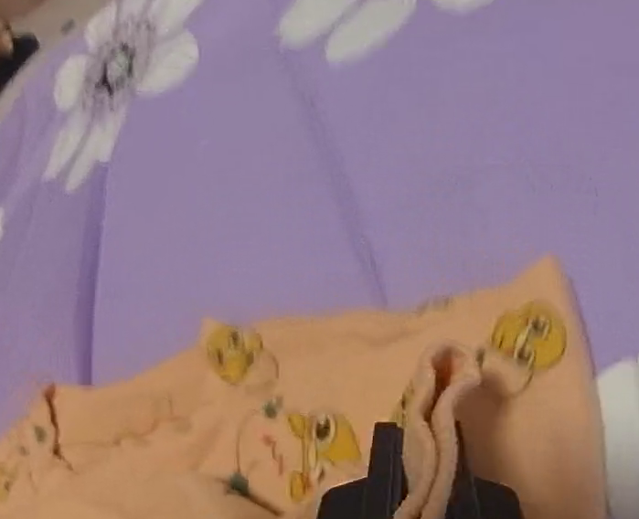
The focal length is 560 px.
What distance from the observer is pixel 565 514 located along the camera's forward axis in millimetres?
110

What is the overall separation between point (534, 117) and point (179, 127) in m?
0.259

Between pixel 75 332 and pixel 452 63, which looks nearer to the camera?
pixel 452 63

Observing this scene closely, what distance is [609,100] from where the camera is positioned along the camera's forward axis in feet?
0.637

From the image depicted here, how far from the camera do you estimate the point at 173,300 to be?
260mm

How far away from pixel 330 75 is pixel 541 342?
0.232m

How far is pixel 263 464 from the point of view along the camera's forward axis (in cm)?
16.6

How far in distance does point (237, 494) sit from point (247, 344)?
0.055 m

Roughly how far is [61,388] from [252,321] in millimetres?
116

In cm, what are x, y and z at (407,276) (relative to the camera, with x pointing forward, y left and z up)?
(19.2, -3.0, -0.6)

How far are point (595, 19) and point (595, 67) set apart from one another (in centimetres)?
4.2

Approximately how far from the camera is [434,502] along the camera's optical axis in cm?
8.7

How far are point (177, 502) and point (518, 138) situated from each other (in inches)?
7.12

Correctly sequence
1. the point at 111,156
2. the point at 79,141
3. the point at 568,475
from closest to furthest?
the point at 568,475 → the point at 111,156 → the point at 79,141

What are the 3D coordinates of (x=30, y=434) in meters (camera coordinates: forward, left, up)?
(0.250, 0.149, -0.084)

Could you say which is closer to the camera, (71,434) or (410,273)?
(410,273)

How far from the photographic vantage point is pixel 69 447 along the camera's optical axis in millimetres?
229

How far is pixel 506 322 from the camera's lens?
0.145 metres

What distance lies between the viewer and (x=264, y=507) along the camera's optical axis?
0.158 m

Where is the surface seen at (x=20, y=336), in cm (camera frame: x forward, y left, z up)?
(34.2, 20.4, -4.8)

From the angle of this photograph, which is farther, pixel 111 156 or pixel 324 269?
pixel 111 156

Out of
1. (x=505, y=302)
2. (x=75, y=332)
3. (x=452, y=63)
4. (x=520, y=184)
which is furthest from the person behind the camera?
(x=75, y=332)

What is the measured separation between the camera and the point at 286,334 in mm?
192
